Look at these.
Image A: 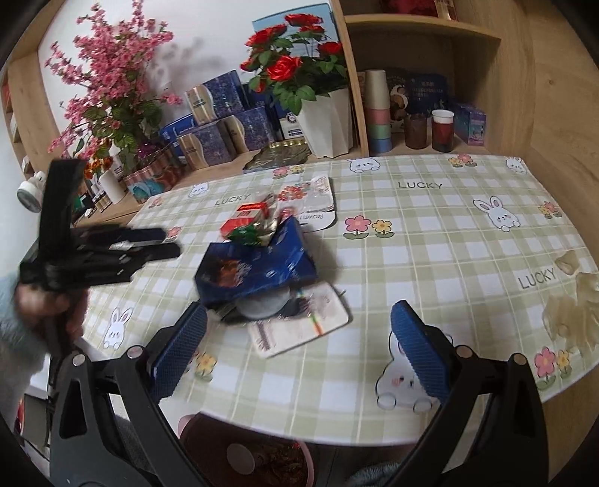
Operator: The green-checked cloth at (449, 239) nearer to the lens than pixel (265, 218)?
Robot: Yes
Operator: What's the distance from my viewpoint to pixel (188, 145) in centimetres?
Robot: Pixel (188, 145) sits about 79.7 cm away.
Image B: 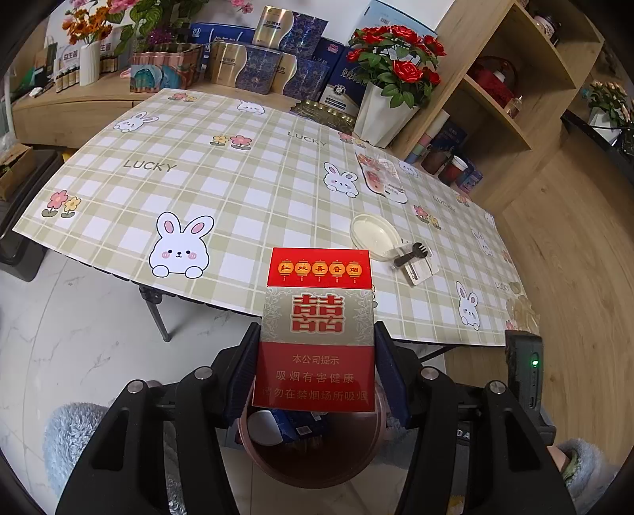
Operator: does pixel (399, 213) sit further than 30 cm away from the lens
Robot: Yes
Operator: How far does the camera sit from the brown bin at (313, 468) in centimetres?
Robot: About 34.3 cm from the camera.
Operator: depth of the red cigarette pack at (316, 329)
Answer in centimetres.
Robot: Depth: 11.4 cm.
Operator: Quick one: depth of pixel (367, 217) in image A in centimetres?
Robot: Somewhere near 36.7 cm.
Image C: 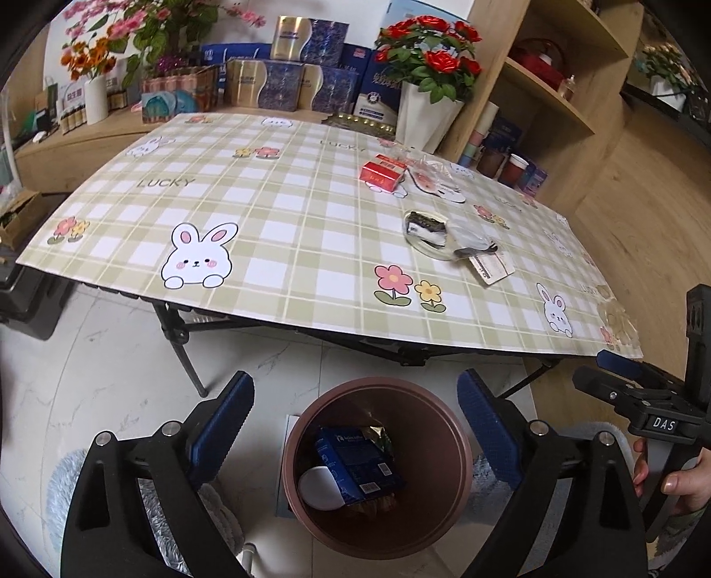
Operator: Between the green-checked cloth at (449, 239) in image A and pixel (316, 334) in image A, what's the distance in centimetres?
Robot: They're about 23.5 cm apart.
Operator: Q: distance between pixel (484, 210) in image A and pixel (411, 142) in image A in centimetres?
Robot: Best guess: 34.3 cm.
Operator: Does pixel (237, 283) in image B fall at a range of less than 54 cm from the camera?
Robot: Yes
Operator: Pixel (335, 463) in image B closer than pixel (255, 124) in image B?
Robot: Yes
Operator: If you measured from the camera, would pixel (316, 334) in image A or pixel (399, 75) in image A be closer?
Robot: The closer one is pixel (316, 334) in image A.
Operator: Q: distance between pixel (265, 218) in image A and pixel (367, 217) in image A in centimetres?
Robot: That's roughly 18.1 cm.
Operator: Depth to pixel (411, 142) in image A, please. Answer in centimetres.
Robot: 56.6 cm, roughly.
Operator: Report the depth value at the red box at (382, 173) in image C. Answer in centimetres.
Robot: The camera is 39.0 cm from the red box at (382, 173) in image C.
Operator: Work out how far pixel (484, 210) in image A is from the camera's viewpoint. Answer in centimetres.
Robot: It's 31.0 cm away.
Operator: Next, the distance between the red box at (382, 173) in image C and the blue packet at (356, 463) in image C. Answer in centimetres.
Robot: About 46.6 cm, straight-line.
